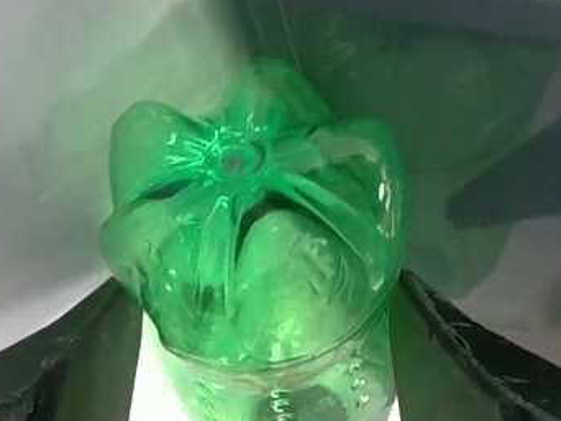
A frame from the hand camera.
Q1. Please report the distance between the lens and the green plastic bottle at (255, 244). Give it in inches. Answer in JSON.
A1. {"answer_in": 4.4}

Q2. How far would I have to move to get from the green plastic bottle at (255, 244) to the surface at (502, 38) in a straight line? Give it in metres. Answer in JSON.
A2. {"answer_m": 0.054}

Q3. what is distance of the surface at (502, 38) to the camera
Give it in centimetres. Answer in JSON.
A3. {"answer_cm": 10.5}

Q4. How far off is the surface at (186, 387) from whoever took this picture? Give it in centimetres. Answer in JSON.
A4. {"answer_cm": 12.8}

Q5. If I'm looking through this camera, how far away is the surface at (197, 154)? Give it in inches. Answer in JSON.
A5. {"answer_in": 4.8}

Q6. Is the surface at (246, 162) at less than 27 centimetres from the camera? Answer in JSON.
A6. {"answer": true}

